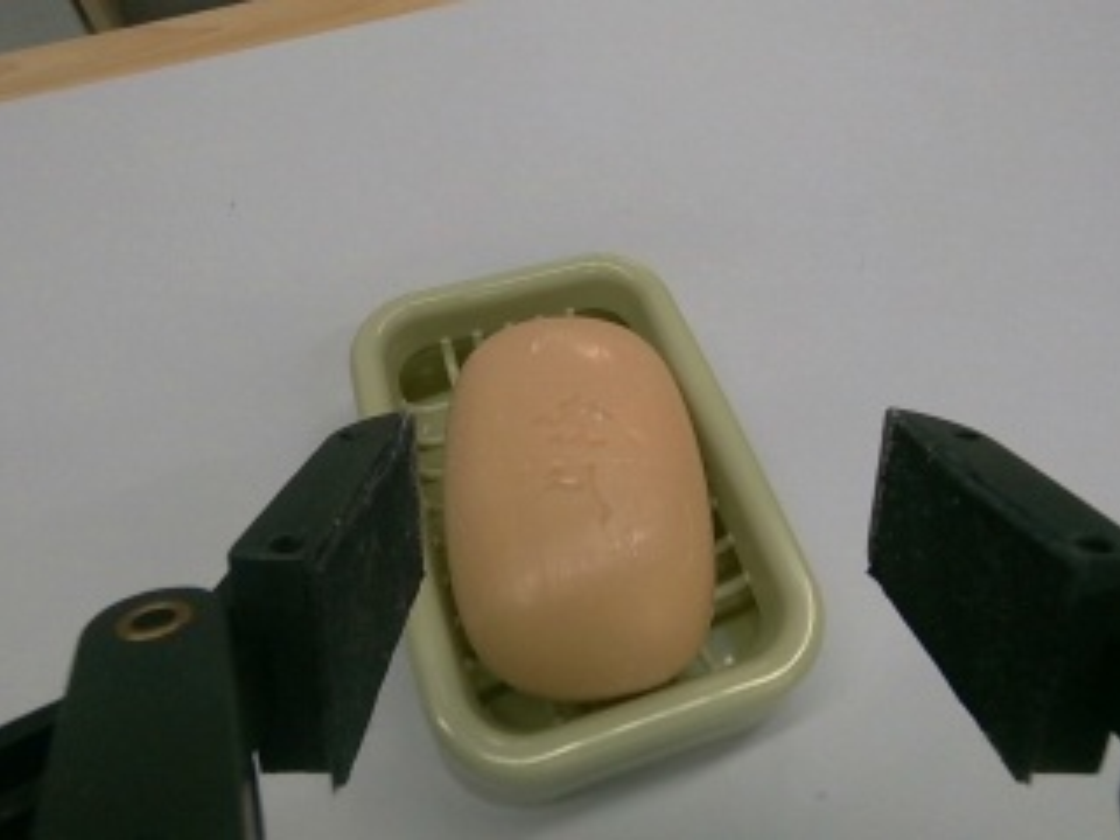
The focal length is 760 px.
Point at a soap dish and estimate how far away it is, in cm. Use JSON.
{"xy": [533, 747], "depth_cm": 14.4}
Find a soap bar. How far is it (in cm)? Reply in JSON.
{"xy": [575, 477], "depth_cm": 15.5}
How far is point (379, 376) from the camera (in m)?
0.19
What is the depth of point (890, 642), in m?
0.19
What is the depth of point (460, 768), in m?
0.14
